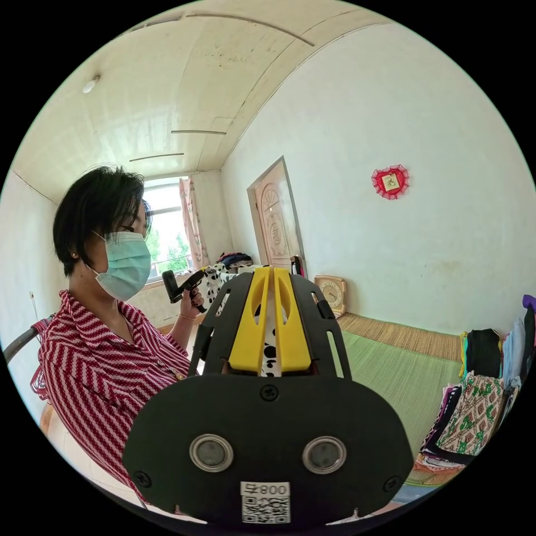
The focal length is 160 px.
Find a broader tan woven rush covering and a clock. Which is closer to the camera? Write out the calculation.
Broader tan woven rush covering: pixel (369, 330), depth ≈ 105.3 cm
Clock: pixel (334, 289), depth ≈ 143.2 cm
Comparison: 105.3 < 143.2
Closer to the camera: broader tan woven rush covering
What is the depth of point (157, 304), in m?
2.602
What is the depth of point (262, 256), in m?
2.543
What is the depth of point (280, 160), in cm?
162.6
